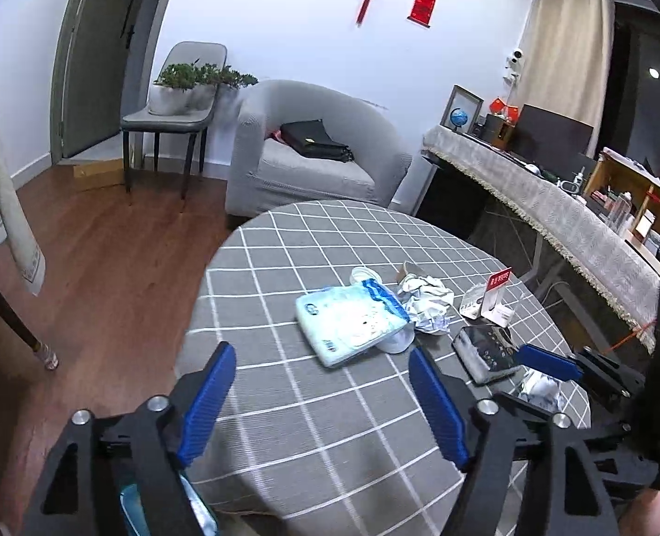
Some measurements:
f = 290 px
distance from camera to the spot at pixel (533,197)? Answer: around 34.2 in
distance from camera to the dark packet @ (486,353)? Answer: around 8.5 in
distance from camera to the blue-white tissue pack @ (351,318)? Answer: around 8.1 in
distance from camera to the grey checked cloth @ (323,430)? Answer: around 6.0 in
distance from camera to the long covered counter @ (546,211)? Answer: around 31.7 in
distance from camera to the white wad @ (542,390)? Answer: around 7.4 in
